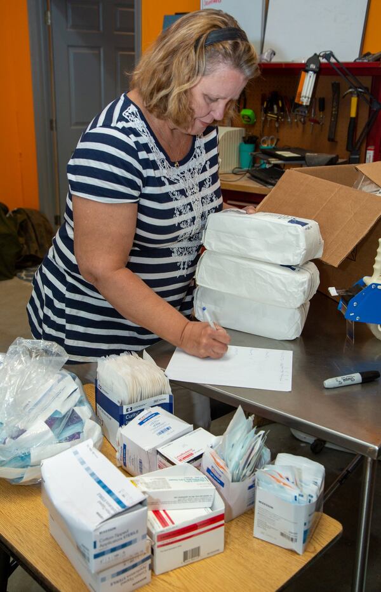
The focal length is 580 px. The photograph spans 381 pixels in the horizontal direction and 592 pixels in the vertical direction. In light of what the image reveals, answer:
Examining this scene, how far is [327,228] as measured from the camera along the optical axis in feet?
4.99

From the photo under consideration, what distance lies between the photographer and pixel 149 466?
0.98 metres

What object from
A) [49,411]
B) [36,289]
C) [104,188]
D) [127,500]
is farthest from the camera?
[36,289]

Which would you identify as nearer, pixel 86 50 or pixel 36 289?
pixel 36 289

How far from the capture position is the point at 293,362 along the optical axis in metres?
1.33

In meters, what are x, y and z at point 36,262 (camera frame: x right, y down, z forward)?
(-1.24, -0.27, 4.70)

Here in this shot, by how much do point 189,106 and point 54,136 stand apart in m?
3.85

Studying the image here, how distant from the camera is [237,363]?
4.30ft

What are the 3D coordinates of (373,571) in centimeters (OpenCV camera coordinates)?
(57, 85, 180)

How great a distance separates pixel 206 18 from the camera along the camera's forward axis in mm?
1247

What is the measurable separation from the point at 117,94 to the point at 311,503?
4595 millimetres

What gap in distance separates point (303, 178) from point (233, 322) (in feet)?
1.62

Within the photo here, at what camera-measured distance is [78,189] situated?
1236 mm

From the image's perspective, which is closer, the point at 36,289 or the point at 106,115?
the point at 106,115

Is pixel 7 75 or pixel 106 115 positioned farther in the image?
pixel 7 75

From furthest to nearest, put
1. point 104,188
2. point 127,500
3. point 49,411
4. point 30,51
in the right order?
1. point 30,51
2. point 104,188
3. point 49,411
4. point 127,500

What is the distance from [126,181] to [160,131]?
0.18m

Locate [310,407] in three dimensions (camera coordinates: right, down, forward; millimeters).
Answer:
(236, 219, 1149)

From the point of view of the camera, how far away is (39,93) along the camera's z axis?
4.69 metres

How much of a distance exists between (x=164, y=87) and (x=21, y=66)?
3.97m

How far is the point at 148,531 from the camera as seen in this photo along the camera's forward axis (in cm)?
81

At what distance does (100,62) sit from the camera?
4.81 m

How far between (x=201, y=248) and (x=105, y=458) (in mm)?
853
